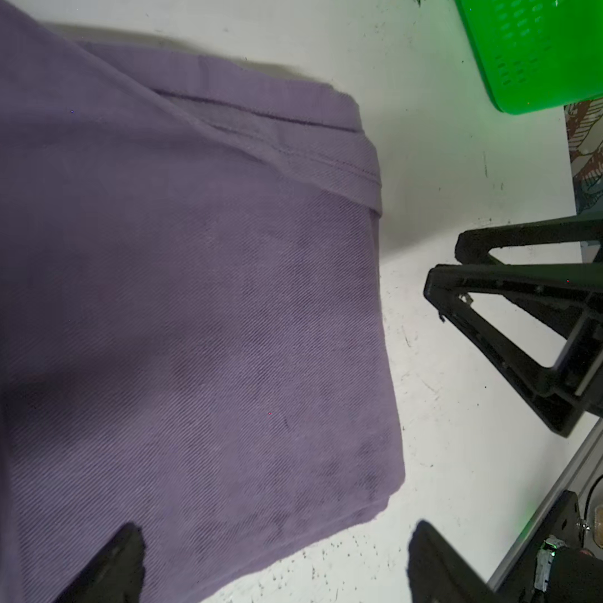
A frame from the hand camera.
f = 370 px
The trousers at pixel <176, 316> lies ahead of the gripper tips, along the gripper axis, by 7.8 centimetres.
The lateral and vertical move bringing the gripper in line with the trousers at pixel <176, 316> is 4.0 centimetres to the left and 2.1 centimetres up.
The basket at pixel <550, 51> lies ahead of the gripper tips, along the gripper axis, by 29.3 centimetres.
Aiming the tool tip at the basket at pixel <550, 51> without moving forward requires 21.9 centimetres to the right and 13.6 centimetres up.
